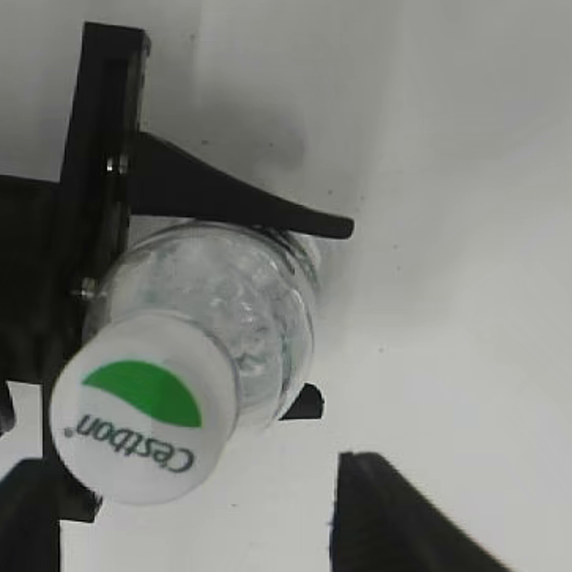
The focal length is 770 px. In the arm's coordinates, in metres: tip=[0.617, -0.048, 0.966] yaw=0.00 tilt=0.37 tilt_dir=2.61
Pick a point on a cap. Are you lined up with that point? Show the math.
Cap: pixel (142, 407)
Going straight down, the gripper lands at: (262, 422)
Gap right in the picture ~ -0.010 m
Gap up in the picture ~ 0.016 m
Picture right, in the arm's axes = (cos(yaw), sin(yaw)) = (cos(0.00), sin(0.00)) = (1.000, 0.000)
Picture up, in the arm's axes = (-sin(yaw), cos(yaw)) = (0.000, 1.000)
Move = gap right * picture right + gap up * picture up = -0.010 * (1.000, 0.000) + 0.016 * (0.000, 1.000) = (-0.010, 0.016) m
New position = tip + move = (0.617, -0.048) + (-0.010, 0.016) = (0.607, -0.032) m
Distance to move = sqrt((-0.010)**2 + 0.016**2) = 0.019 m
Lined up (within 0.02 m)? 0.019 < 0.02, so yes
